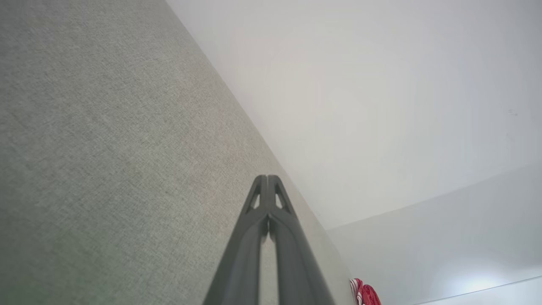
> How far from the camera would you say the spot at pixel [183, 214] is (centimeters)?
The spot at pixel [183, 214] sits about 18.1 cm away.
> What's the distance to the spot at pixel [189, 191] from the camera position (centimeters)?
Roughly 19.6 cm from the viewpoint.
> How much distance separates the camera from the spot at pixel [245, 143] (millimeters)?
It's about 317 mm away.
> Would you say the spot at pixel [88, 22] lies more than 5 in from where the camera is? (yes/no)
Yes.
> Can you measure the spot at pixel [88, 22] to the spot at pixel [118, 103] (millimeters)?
I'd say 89 mm.
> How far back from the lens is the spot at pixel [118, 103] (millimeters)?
175 mm.
